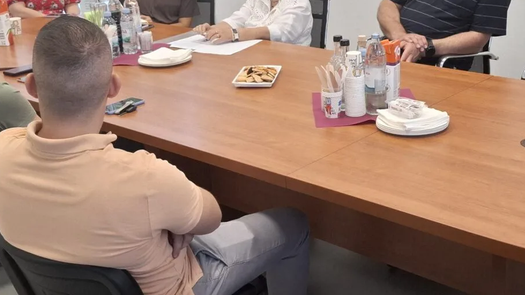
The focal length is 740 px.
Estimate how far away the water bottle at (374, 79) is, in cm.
256.4
